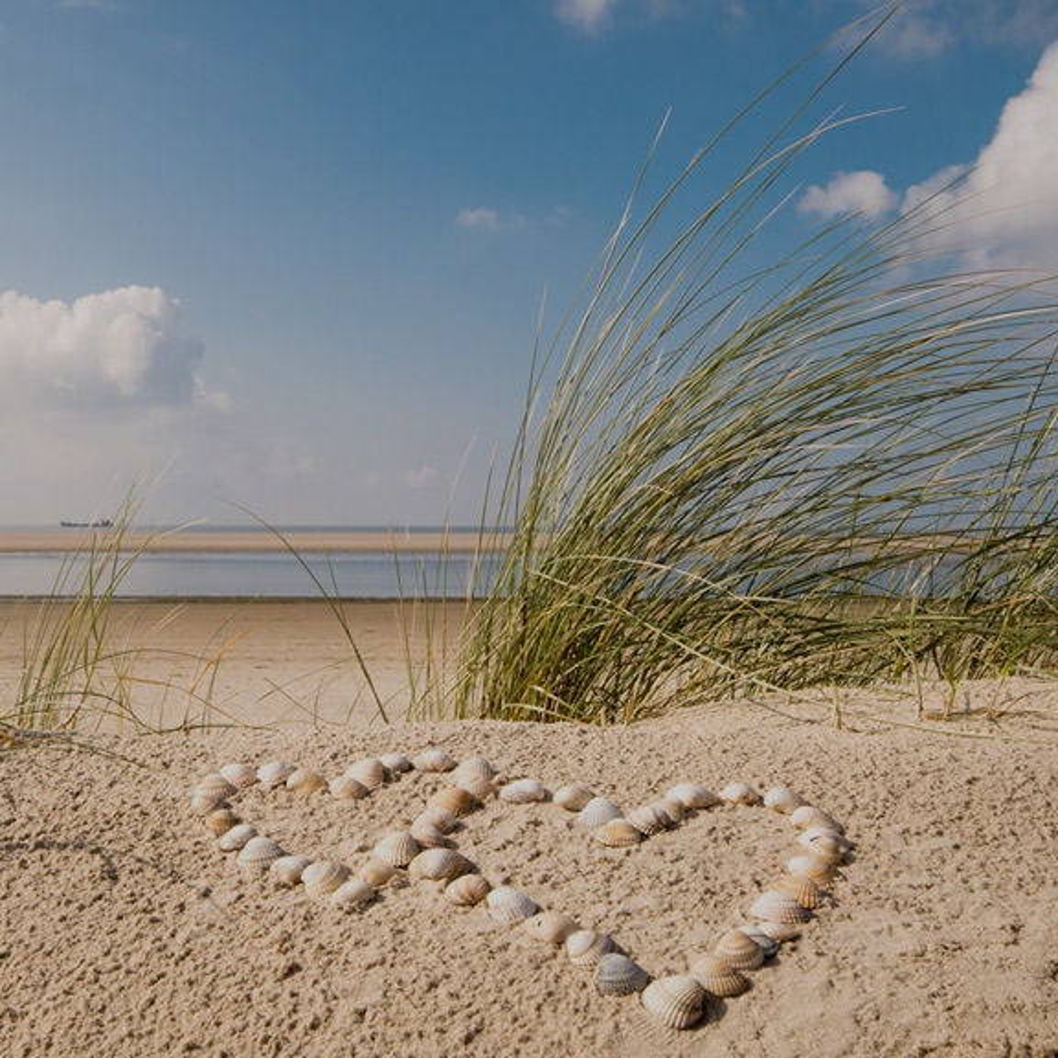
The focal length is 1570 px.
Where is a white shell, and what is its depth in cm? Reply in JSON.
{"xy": [675, 1000], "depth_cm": 76.5}
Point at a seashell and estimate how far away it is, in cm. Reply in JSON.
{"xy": [439, 866], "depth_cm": 86.6}
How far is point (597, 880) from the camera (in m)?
0.862
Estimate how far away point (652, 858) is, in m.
0.879
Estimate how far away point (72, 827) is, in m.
0.953
